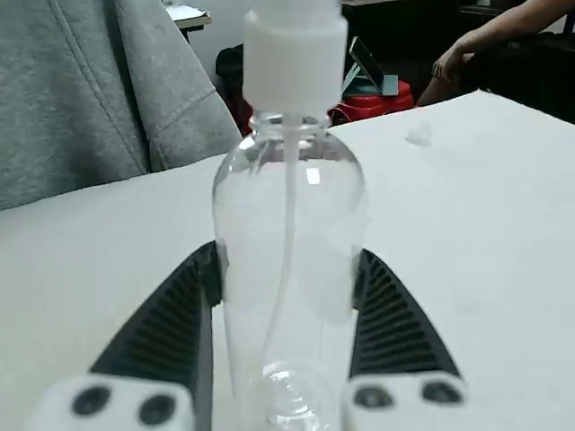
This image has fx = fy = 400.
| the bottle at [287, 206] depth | 4.2 inches. |
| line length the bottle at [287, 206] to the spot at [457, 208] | 9.3 inches. |
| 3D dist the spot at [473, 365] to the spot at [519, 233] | 4.9 inches. |
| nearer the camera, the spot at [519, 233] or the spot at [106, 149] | The spot at [519, 233]. |
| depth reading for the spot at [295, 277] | 4.6 inches. |
